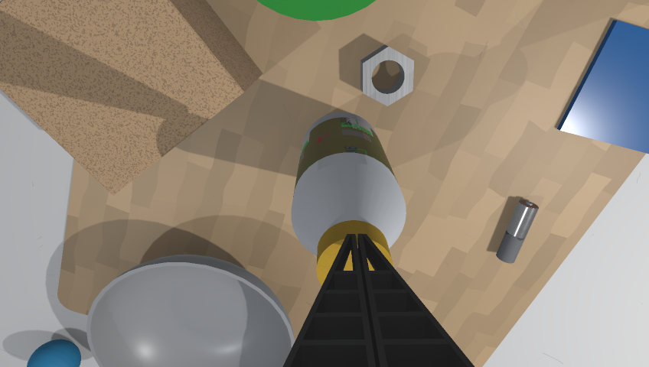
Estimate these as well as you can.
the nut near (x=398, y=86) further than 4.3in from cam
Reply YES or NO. YES.
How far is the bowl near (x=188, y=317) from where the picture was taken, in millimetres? 339
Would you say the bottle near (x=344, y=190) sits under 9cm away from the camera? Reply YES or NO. NO.
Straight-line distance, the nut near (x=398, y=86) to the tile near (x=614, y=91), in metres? 0.148
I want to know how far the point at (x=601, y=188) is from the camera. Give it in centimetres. 29.3
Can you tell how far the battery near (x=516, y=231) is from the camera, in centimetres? 29.3
